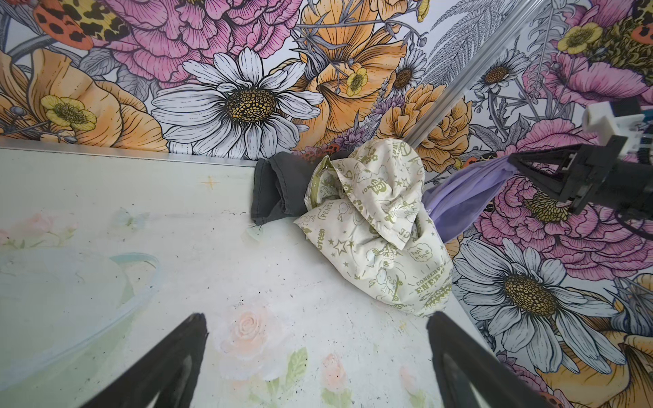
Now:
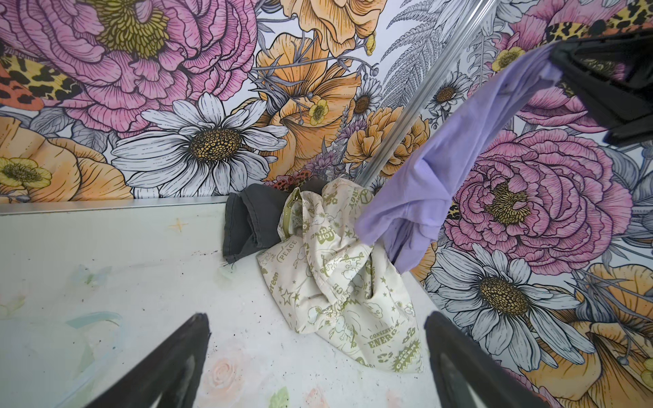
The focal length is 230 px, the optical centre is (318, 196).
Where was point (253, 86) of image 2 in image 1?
[295, 45]
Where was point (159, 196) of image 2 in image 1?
[192, 153]
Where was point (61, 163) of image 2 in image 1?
[106, 107]
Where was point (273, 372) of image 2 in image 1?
[294, 332]
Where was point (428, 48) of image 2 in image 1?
[485, 19]
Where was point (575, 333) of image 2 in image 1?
[606, 342]
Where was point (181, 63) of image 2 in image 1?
[226, 12]
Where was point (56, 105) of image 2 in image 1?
[104, 46]
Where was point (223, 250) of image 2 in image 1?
[251, 212]
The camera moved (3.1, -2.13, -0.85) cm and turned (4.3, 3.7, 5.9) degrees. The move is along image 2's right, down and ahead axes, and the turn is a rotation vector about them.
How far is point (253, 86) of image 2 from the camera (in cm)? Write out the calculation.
In image 1: (295, 45)
Lens distortion: small, but non-square pixels can throw off triangulation
Depth by eye ≈ 45.3 cm
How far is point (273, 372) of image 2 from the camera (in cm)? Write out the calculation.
In image 1: (294, 332)
Lens distortion: small, but non-square pixels can throw off triangulation
Depth by eye ≈ 36.0 cm
